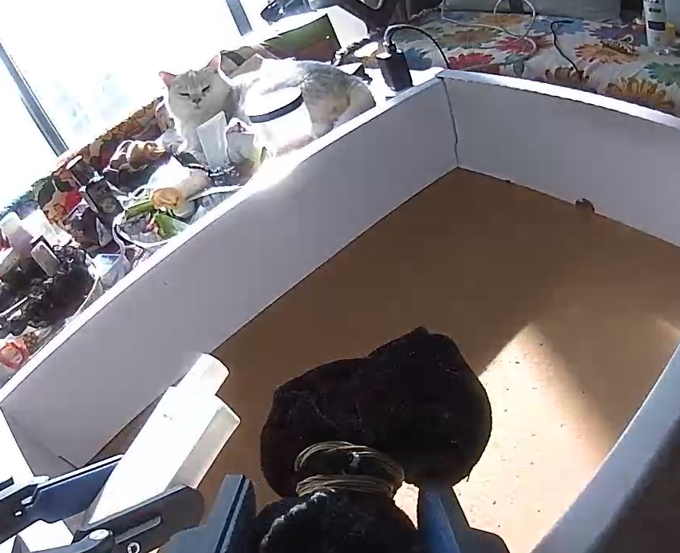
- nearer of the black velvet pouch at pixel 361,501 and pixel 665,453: black velvet pouch at pixel 361,501
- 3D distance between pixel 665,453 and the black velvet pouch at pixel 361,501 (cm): 10.4
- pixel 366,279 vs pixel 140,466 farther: pixel 366,279
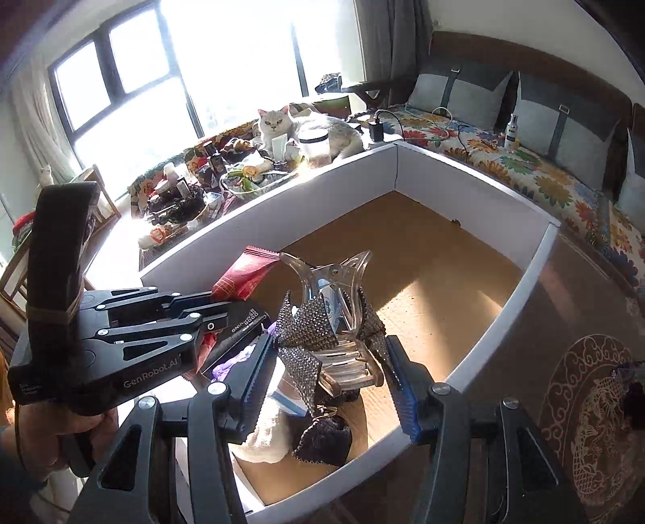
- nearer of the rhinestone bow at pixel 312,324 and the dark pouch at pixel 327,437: rhinestone bow
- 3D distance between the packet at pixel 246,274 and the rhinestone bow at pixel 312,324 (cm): 8.2
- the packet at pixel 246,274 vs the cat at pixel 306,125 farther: cat
